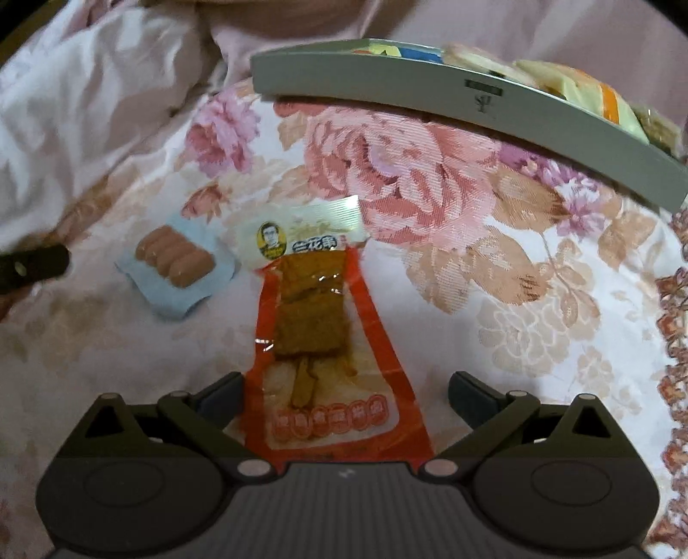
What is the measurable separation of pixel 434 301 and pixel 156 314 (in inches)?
6.36

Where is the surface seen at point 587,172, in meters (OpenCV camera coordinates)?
(0.161, -0.085, 0.158)

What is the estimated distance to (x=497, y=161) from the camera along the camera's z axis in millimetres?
180

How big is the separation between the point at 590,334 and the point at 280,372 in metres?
0.18

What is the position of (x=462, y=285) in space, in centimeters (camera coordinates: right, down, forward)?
(6.7, -0.8, 18.0)

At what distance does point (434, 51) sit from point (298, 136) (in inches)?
11.67

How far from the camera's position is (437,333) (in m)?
0.16

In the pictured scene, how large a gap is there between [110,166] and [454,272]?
0.32m

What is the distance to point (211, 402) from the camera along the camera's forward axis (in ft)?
0.31

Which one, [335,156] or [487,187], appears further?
[335,156]

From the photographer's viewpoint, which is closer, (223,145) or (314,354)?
(314,354)

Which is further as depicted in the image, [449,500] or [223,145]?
[223,145]

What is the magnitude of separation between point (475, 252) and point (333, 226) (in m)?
0.10

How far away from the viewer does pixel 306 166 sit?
236mm

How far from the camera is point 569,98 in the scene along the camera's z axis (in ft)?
0.46

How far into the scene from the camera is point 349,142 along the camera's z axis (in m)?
0.22

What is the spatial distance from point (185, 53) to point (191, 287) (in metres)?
0.30

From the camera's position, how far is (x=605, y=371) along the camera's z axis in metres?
0.14

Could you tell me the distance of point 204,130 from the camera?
0.809 feet

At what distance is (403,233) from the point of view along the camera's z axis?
203 mm

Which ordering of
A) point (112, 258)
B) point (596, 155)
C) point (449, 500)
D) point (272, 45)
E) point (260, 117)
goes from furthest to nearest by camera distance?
point (272, 45), point (260, 117), point (112, 258), point (596, 155), point (449, 500)

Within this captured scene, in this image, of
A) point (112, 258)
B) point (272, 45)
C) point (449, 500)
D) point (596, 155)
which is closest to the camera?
point (449, 500)

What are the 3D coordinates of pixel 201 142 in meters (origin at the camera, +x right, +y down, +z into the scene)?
(-0.135, -0.143, 0.245)
